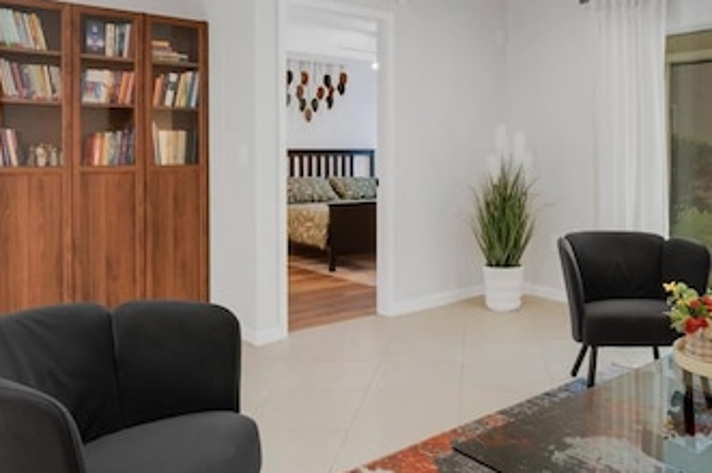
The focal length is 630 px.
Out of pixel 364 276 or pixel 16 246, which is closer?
pixel 16 246

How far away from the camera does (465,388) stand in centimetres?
333

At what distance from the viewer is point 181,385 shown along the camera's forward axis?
207 cm

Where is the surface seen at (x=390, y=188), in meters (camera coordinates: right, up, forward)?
(0.28, 0.37, 4.73)

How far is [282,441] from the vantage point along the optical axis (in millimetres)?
2868

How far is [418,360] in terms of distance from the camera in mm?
3812

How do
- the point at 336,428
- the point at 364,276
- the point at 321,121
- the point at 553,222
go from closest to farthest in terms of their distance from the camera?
the point at 336,428 → the point at 553,222 → the point at 364,276 → the point at 321,121

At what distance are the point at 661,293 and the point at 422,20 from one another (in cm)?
270

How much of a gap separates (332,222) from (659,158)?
331cm

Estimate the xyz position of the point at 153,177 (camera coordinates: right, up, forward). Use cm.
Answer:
(-132, 42, 449)

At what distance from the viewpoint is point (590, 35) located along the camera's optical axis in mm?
4477

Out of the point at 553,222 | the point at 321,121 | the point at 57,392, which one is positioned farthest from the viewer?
the point at 321,121

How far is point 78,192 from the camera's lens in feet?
14.1

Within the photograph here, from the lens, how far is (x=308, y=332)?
4.49 m

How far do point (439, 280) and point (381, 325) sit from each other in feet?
2.46

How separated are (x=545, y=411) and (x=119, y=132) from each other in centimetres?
348

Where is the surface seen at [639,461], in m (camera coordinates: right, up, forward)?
(0.80, -0.63, 1.76)

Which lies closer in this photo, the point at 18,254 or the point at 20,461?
the point at 20,461

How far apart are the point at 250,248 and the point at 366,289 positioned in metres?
1.72

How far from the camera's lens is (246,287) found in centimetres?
432

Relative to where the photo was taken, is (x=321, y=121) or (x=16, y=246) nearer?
(x=16, y=246)

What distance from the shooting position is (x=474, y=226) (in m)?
5.24

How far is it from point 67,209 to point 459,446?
3289 mm
